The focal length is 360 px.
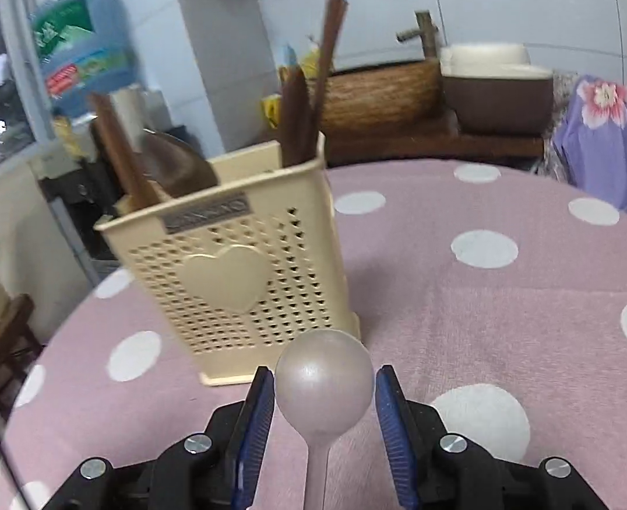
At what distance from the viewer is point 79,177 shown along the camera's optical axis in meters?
0.81

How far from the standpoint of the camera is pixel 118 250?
0.20 m

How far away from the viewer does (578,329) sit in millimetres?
217

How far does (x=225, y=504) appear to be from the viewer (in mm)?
60

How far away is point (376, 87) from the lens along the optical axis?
69.7cm

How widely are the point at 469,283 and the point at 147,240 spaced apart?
0.851 feet

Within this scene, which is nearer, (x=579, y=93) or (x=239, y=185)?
(x=239, y=185)

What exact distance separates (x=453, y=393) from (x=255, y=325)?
14.0 centimetres

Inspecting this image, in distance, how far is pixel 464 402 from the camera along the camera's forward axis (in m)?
0.20

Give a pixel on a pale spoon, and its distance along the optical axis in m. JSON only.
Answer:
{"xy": [322, 384], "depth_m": 0.122}

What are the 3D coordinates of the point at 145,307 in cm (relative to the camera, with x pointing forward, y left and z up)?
(39.7, 20.4, -6.0)

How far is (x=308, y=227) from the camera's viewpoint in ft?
0.62

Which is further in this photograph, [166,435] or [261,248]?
[166,435]

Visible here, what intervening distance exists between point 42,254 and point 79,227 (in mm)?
150

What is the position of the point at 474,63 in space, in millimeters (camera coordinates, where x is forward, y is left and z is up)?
(538, -285, 353)

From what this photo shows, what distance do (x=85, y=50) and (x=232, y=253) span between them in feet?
3.00

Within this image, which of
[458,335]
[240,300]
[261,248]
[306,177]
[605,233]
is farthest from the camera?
[605,233]

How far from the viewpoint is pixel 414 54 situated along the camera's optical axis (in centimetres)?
97.1
